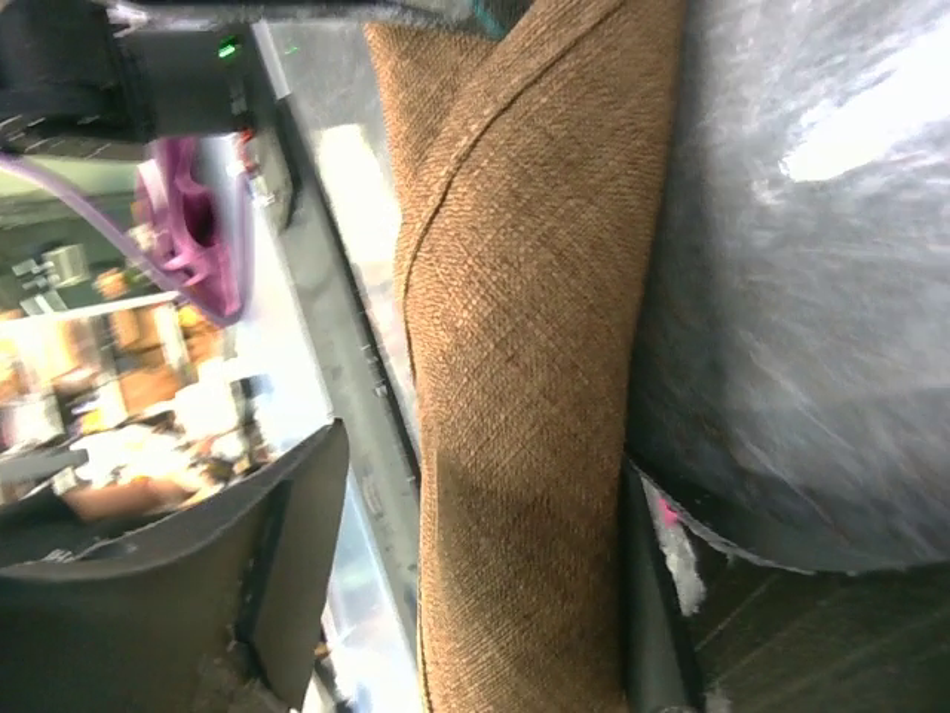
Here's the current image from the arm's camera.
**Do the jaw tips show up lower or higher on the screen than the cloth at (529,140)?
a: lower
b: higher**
a

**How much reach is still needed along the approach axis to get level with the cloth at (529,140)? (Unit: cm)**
0.9 centimetres

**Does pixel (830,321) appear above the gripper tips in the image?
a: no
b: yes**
b

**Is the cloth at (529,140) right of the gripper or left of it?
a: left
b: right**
b

